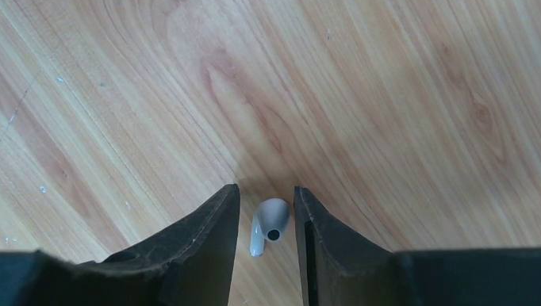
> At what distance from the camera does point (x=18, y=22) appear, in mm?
approx. 149 millimeters
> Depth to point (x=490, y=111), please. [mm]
approx. 130 millimeters
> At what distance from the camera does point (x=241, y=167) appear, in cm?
approx. 15.2 centimeters
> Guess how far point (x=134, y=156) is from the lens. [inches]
approx. 6.2 inches
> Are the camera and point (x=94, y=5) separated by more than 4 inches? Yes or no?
yes
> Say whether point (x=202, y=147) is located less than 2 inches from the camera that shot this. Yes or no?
no
